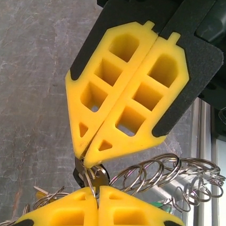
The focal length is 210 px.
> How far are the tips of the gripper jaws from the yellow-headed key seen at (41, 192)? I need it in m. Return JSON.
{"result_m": 0.168}
